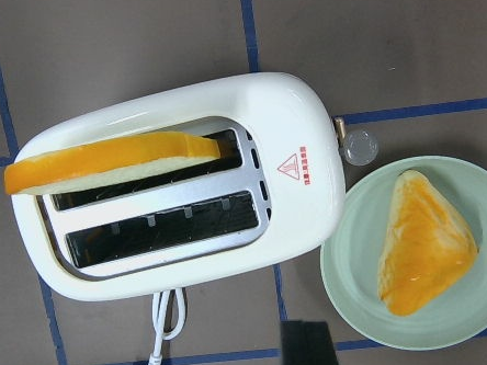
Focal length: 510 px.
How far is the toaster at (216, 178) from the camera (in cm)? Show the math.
True size ≈ 22.0 cm
Edge pixels: (19, 228), (338, 148)
Apparent size = √((338 − 19)² + (228 − 148)²) = 329 px
Distance from the camera = focal length × true size ÷ apparent size = 510 × 22.0 ÷ 329 = 34.1 cm
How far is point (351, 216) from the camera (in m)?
0.50
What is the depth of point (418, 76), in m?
0.47
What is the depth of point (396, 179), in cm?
48.5
